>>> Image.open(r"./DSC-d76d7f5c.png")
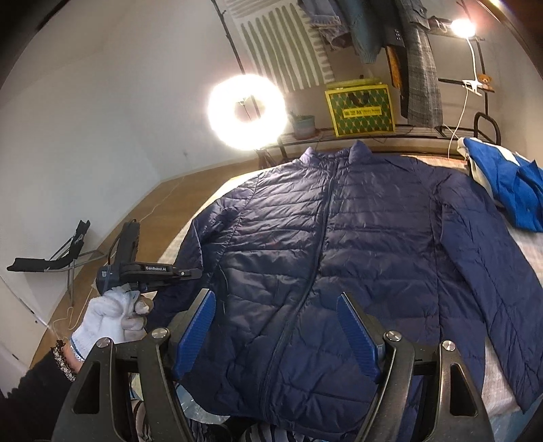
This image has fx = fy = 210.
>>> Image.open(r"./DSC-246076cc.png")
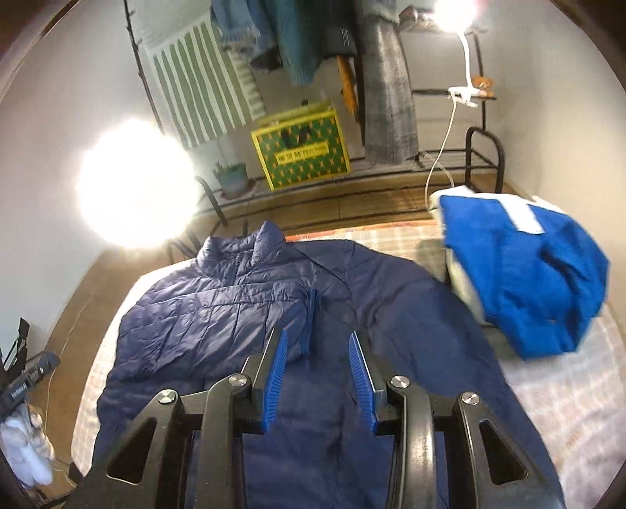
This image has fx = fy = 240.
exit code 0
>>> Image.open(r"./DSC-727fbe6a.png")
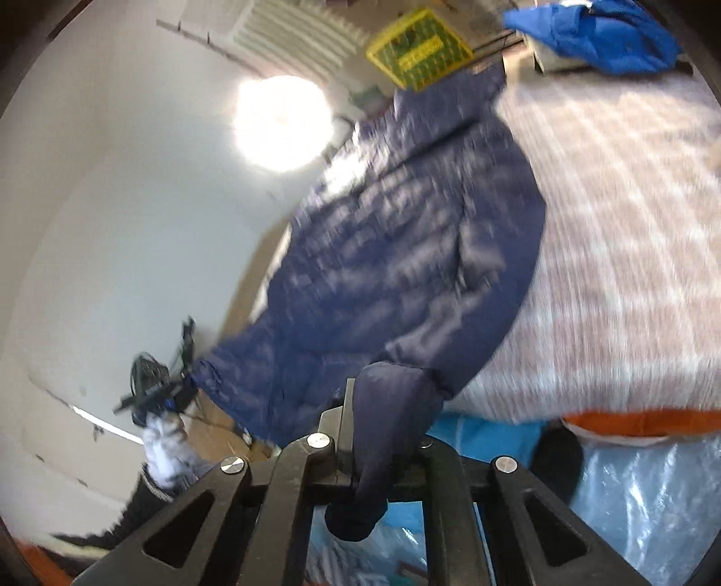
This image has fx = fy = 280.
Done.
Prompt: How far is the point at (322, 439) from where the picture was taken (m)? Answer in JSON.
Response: {"value_m": 0.08}

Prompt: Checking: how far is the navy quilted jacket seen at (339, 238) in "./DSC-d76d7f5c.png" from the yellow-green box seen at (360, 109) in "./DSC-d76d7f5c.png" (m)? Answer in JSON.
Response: {"value_m": 0.93}

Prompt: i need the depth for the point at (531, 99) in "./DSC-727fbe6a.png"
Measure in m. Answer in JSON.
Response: {"value_m": 0.22}

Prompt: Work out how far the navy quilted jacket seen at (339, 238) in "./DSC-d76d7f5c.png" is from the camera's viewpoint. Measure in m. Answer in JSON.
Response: {"value_m": 0.33}

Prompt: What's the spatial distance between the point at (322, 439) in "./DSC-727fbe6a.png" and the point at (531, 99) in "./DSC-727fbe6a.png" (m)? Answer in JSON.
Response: {"value_m": 0.39}

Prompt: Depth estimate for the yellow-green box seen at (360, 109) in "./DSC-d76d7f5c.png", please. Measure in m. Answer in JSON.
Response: {"value_m": 0.89}

